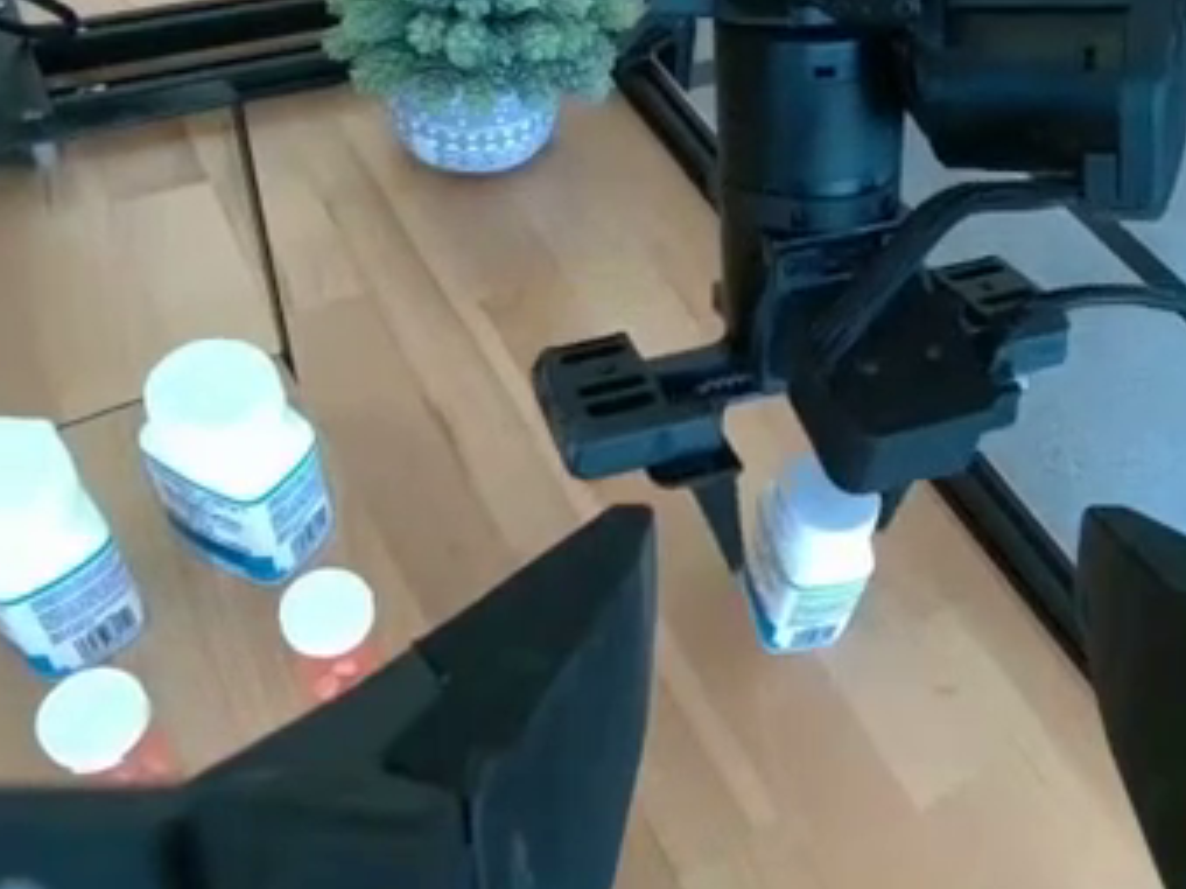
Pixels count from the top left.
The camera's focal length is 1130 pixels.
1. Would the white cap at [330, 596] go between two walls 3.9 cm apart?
yes
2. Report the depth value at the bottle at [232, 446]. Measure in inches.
It's about 13.8 in away.
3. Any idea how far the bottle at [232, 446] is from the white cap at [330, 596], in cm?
~5.8 cm
